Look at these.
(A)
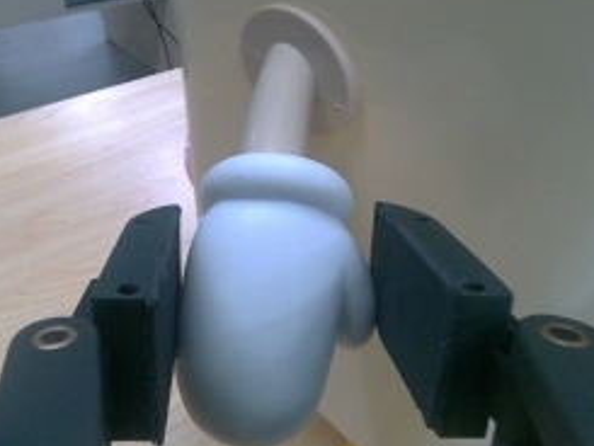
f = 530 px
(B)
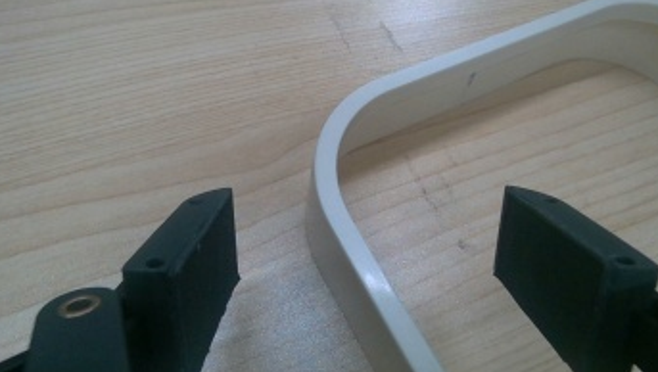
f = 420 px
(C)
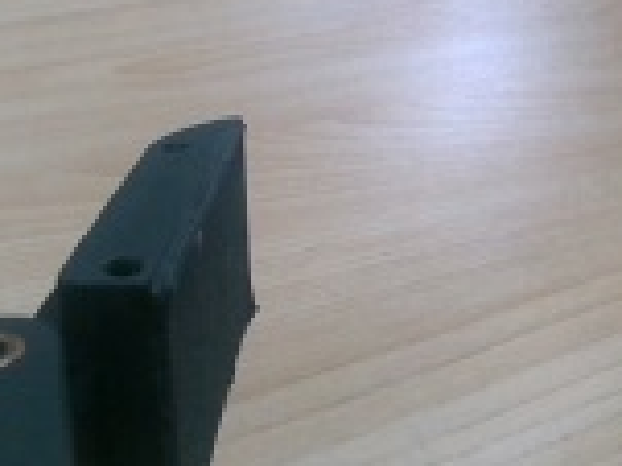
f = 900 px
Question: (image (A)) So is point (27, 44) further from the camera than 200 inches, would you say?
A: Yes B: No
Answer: B

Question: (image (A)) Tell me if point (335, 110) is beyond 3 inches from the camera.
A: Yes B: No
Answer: A

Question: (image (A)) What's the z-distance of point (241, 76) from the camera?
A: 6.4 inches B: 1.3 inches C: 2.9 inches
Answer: A

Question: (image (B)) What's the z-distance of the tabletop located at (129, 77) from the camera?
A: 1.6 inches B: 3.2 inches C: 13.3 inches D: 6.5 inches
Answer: D

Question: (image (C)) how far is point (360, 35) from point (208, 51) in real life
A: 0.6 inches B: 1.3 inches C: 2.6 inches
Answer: C

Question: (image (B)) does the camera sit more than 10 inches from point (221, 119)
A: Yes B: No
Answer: B

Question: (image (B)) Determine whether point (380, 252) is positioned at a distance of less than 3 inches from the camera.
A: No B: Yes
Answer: A

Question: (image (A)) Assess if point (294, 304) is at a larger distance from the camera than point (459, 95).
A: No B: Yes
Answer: A

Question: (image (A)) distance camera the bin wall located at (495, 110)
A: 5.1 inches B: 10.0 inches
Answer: A

